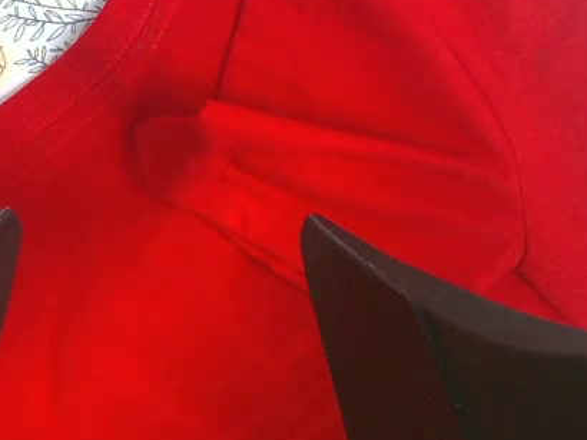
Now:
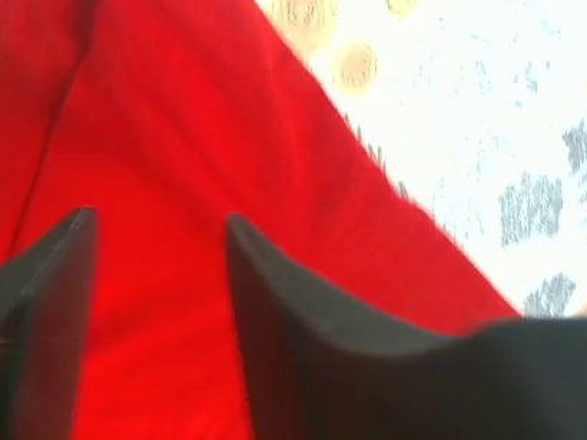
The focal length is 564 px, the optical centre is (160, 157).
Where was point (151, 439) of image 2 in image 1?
hidden
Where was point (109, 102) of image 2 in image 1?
out of view
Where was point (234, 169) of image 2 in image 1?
[438, 27]
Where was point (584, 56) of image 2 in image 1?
out of view
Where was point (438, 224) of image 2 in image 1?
out of view
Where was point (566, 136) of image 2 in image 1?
out of view
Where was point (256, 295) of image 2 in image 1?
on the gripper
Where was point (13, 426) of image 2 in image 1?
on the gripper
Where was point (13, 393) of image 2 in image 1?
on the gripper
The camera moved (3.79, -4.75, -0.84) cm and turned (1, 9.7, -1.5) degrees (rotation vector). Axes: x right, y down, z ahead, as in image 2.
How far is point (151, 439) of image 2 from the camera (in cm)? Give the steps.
Match in image 1: hidden, so can't triangulate
Depth: about 25.9 cm
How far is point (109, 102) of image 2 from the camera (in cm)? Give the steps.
Match in image 1: out of view, so can't triangulate
Depth: about 20.3 cm
